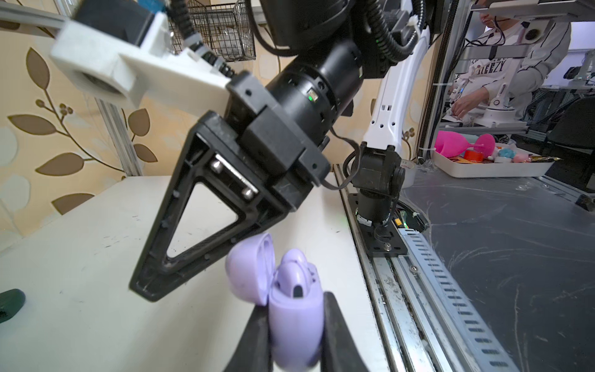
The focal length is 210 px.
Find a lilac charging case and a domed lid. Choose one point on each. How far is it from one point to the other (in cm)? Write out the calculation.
Lilac charging case: at (296, 335), depth ≈ 6.6 cm
Domed lid: at (249, 267), depth ≈ 7.5 cm
Difference across the image ≈ 2.4 cm
Depth difference = 7.5 - 6.6 = 0.9 cm
Distance = √(difference across the image² + depth difference²) = √(2.4² + 0.9²) = 2.6 cm
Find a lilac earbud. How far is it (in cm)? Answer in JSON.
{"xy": [294, 273], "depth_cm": 7.6}
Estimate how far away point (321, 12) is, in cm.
12.6
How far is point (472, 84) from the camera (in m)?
1.025
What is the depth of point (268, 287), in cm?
7.6
